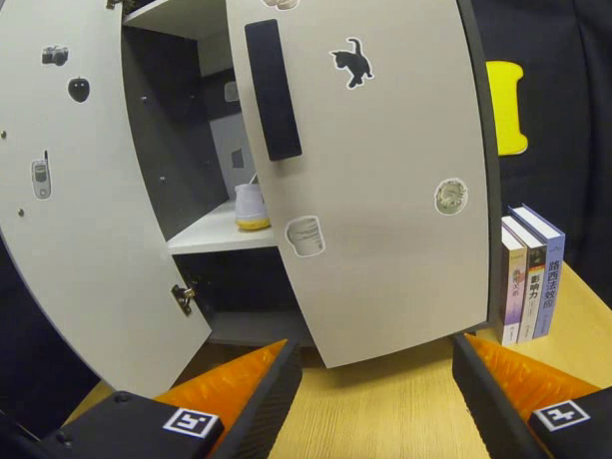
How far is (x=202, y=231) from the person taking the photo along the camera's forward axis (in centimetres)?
52.4

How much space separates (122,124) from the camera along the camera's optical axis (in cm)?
39.8

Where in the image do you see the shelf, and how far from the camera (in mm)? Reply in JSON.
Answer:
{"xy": [218, 233], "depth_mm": 496}

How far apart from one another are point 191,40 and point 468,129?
2.082 feet

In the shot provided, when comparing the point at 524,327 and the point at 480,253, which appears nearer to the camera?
the point at 480,253

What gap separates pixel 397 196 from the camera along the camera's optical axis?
344 millimetres

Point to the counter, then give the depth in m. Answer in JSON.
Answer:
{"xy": [377, 433], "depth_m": 0.396}

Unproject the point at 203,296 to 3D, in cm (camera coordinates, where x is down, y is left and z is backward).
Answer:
(14.4, 19.6, -56.7)

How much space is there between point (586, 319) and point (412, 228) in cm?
48.5

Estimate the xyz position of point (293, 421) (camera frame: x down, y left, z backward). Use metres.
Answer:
(0.380, 0.043, -0.461)

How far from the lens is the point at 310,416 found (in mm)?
464

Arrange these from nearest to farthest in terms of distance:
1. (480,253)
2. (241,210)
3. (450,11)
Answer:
(450,11), (480,253), (241,210)

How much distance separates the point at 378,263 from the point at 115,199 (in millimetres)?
370

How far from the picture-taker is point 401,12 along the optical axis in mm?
253

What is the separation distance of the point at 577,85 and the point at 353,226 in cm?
88.0

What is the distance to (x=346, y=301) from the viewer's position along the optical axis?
402 mm

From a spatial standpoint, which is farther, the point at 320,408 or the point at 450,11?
the point at 320,408

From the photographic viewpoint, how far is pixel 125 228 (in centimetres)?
40.4

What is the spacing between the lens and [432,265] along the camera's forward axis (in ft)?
1.236
